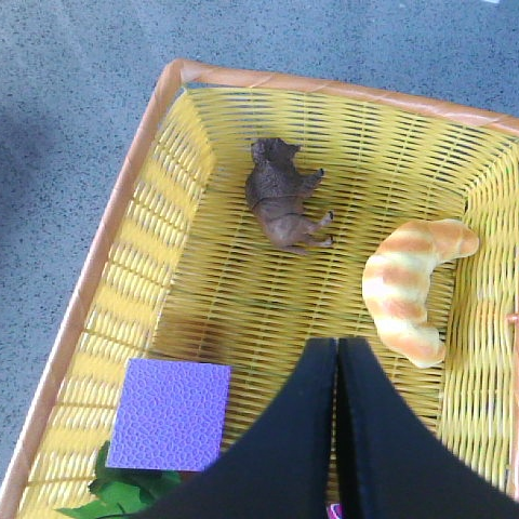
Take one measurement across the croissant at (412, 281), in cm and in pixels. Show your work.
Real span: about 9.8 cm
Endpoints: (392, 349), (432, 221)
Span in the image = sqrt((432 - 392)^2 + (349 - 221)^2) = 134 px
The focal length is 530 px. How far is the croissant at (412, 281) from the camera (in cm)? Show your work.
Distance = focal length * real span / span in the image = 530 * 9.8 / 134 = 38.8 cm
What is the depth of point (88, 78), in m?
0.477
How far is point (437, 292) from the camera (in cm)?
40.5
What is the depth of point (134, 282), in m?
0.365
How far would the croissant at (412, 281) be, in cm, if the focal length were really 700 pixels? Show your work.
Distance = focal length * real span / span in the image = 700 * 9.8 / 134 = 51.2 cm
